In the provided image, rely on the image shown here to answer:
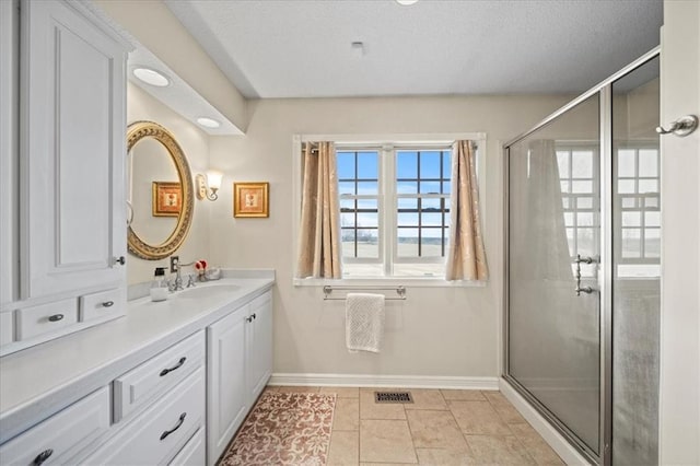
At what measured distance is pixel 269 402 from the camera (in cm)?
236

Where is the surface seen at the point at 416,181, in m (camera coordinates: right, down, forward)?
(0.59, -0.46, 2.75)

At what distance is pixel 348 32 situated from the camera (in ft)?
5.85

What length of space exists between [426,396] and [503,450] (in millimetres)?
687

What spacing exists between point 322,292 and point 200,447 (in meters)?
1.36

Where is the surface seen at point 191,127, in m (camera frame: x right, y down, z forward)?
(-1.24, -0.83, 2.40)

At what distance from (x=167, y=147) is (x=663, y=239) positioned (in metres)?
2.57

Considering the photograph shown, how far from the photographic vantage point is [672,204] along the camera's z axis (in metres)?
0.98

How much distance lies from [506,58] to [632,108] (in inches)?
35.6

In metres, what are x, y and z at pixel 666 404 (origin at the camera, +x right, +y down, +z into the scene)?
(1.03, 0.56, 1.00)

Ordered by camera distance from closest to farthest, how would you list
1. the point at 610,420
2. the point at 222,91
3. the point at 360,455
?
the point at 610,420
the point at 360,455
the point at 222,91

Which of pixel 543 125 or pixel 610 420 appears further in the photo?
pixel 543 125

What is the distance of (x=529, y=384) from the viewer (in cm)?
220

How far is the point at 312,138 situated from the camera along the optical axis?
8.65ft

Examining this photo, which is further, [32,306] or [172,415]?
[172,415]

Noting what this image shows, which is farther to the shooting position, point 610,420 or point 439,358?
point 439,358

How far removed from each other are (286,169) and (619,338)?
2455 mm

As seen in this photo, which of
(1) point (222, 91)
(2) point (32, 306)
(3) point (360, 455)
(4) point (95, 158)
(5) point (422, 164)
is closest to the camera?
(2) point (32, 306)

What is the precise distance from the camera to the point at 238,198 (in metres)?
2.67

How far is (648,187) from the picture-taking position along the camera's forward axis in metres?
1.35

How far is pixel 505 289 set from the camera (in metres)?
2.54

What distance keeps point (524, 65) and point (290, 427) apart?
2931 mm

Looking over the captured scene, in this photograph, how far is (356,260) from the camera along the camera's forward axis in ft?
9.15
